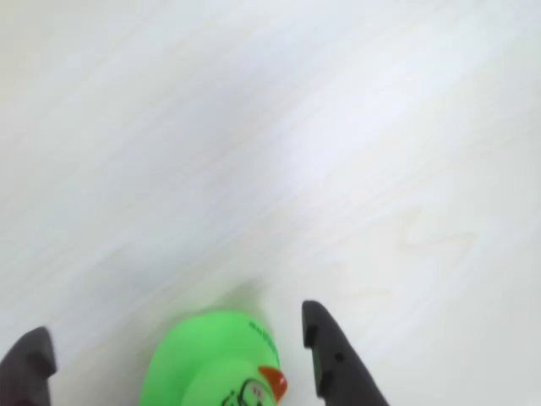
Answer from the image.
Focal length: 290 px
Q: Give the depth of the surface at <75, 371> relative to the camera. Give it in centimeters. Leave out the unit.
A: 14.9
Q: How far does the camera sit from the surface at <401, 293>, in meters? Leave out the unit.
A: 0.159
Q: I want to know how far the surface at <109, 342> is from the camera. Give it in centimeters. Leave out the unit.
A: 15.2
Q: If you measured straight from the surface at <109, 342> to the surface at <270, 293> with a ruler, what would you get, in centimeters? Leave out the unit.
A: 8.7
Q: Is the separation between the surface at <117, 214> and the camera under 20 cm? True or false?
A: true
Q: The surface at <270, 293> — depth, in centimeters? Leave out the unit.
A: 15.6
